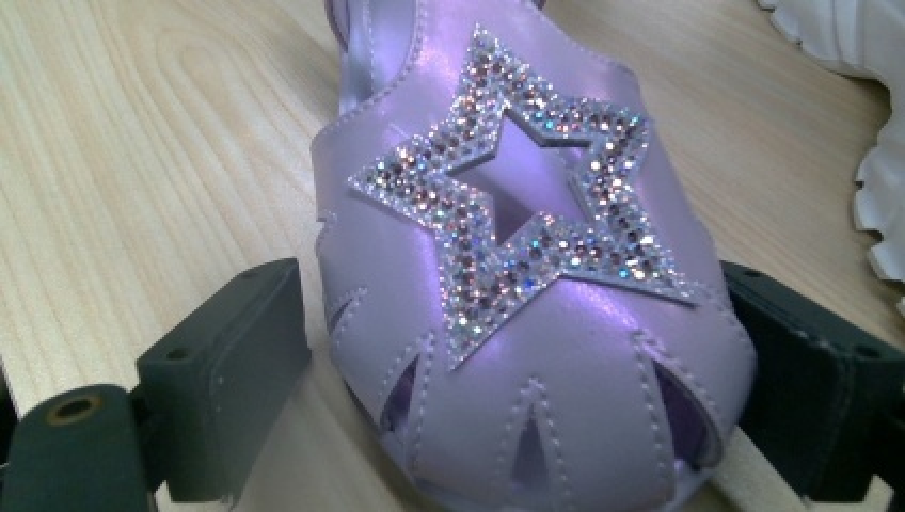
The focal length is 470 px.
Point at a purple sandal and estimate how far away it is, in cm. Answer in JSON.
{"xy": [545, 353], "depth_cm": 5.5}
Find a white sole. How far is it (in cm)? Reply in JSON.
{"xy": [846, 33], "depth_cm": 13.4}
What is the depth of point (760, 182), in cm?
12.3
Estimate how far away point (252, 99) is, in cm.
13.9
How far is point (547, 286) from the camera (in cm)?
5.7
